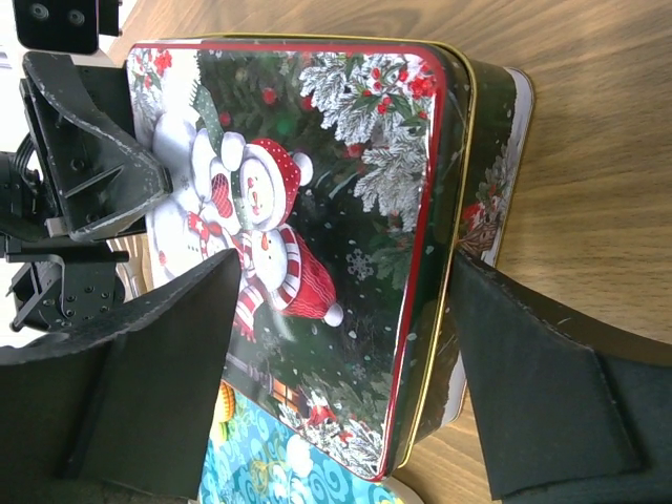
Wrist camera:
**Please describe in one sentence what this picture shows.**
A Christmas tin decorated with snowmen is positioned between the dark jaws of a gripper above a wood-grain surface, with another robotic gripper visible at the left and a blue patterned item near the bottom.

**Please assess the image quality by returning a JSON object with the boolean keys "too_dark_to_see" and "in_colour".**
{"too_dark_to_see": false, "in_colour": true}

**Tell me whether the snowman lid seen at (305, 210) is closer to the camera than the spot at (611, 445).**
No.

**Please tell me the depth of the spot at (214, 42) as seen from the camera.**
~6.7 in.

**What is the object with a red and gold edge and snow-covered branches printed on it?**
A decorative Christmas tin.

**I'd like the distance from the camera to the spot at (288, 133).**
~5.8 in.

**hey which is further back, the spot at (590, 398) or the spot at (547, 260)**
The spot at (547, 260).

